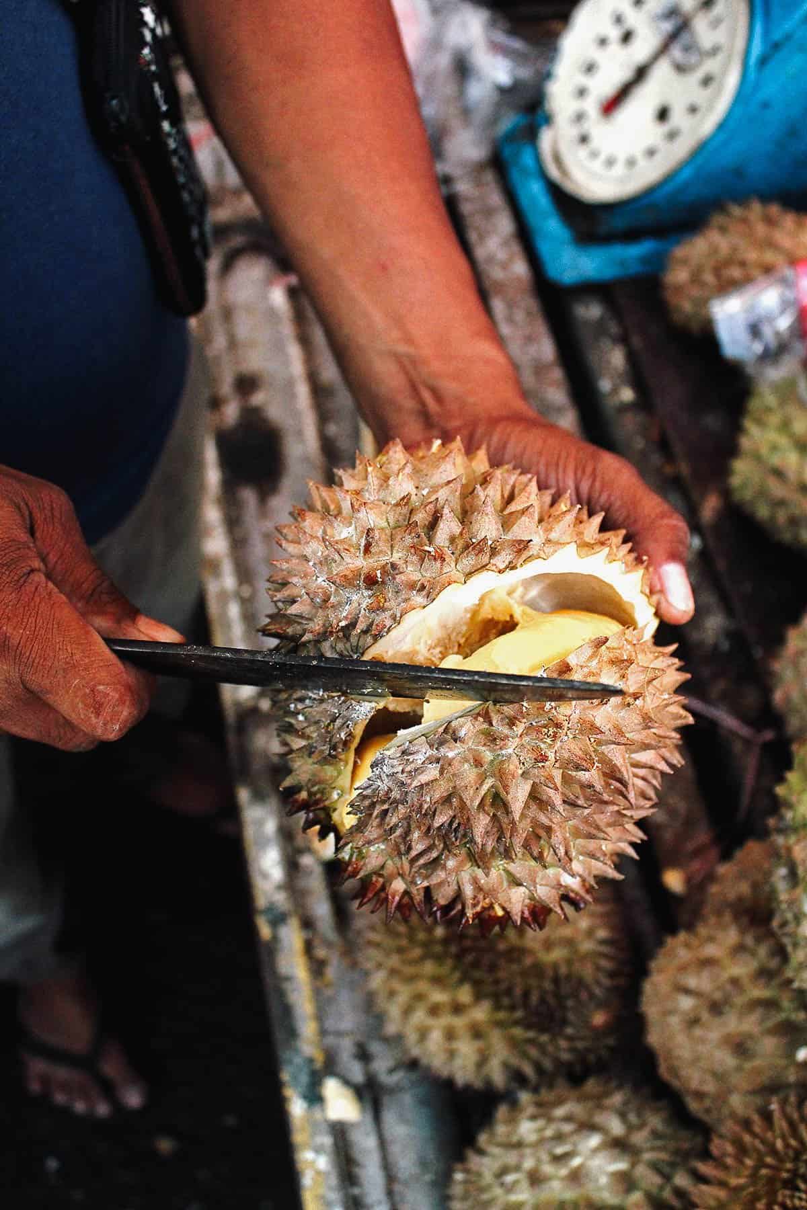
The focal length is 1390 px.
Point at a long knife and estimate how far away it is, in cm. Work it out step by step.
Position in the image: (350, 675)
Endpoints: (107, 642), (619, 694)
Size in pixels = √((619 − 107)² + (694 − 642)²) = 515 px
True size ≈ 18.7 cm
Distance = focal length × true size / size in pixels = 1390 × 18.7 / 515 = 50.5 cm
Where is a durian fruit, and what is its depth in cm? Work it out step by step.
Position in the image: (487, 757)
Endpoints: (396, 441), (541, 925)
Size in pixels = √((541 − 396)² + (925 − 441)²) = 505 px
True size ≈ 19.7 cm
Distance = focal length × true size / size in pixels = 1390 × 19.7 / 505 = 54.2 cm
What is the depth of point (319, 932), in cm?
76.7
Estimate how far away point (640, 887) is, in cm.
78.3
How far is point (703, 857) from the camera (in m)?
0.78
